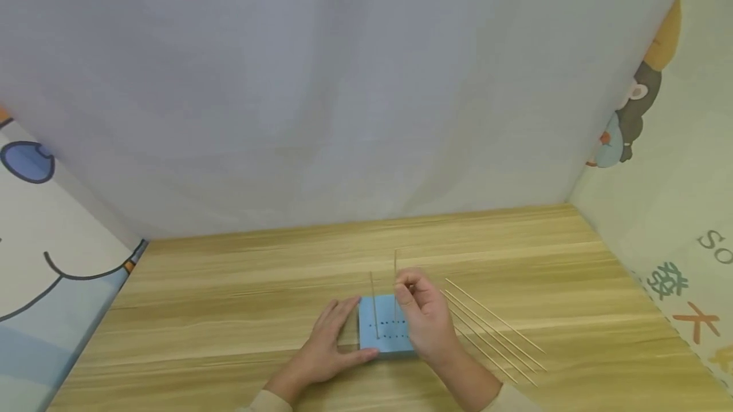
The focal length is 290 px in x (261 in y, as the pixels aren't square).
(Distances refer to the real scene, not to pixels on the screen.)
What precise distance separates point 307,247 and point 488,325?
0.392 metres

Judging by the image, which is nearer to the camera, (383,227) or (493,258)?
(493,258)

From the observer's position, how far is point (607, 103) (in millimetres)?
536

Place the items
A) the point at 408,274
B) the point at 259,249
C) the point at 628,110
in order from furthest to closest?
1. the point at 259,249
2. the point at 628,110
3. the point at 408,274

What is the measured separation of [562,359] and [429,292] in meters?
0.274

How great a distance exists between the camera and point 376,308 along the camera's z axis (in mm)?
484

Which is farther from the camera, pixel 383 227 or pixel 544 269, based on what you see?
pixel 383 227

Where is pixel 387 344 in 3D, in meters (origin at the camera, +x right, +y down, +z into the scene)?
(0.024, 0.234, 0.449)

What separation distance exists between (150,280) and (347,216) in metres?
0.443

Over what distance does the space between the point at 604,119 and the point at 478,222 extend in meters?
0.317

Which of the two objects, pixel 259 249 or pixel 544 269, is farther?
pixel 259 249

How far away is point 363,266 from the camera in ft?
1.939

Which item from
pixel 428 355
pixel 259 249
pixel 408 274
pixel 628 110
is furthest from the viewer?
pixel 259 249

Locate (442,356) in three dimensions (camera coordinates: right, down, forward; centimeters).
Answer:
(8.0, 18.7, 32.9)

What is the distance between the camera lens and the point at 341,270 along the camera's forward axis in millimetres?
591

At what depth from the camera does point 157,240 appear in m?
0.700

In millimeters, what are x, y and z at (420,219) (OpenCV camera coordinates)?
(114, 32, 678)

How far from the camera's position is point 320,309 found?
21.13 inches

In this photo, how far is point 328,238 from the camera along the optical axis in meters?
0.653

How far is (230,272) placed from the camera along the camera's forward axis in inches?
24.33

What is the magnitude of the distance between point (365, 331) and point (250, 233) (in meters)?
0.387

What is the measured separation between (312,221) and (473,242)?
1.199ft

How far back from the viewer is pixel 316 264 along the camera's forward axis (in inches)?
23.87
